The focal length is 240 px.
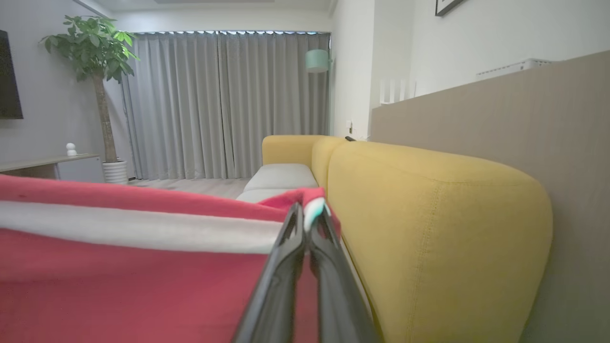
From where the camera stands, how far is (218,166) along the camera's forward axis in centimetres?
355.9

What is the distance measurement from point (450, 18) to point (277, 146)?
203.0 centimetres

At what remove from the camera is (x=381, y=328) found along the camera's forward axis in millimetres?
584

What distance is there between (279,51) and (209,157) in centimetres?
182.5

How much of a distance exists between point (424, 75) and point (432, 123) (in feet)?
2.318

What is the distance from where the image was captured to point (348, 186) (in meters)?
0.979

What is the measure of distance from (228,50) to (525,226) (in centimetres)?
372.4

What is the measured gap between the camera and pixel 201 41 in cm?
315.0

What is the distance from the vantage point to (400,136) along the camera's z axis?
1203 mm

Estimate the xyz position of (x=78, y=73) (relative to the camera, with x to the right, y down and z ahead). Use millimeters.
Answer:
(-2517, -1308, 2475)

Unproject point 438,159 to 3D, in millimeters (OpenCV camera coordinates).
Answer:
(314, -74, 553)

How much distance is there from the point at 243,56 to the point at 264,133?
3.493 ft

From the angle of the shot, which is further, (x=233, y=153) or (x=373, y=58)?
(x=233, y=153)

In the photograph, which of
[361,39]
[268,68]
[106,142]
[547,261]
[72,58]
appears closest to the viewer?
[547,261]

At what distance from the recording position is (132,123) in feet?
10.949

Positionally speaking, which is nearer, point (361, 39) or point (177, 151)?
point (361, 39)

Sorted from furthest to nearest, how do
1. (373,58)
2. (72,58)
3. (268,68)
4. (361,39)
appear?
(268,68), (72,58), (361,39), (373,58)

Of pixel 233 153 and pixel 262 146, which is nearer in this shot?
pixel 262 146

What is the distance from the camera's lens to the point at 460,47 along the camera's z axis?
110.8 cm

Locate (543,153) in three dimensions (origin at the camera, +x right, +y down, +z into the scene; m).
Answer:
(0.518, -0.081, 0.491)

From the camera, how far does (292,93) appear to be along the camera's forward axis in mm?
3382

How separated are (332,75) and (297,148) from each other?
1.203 meters

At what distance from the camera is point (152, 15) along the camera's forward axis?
2978mm
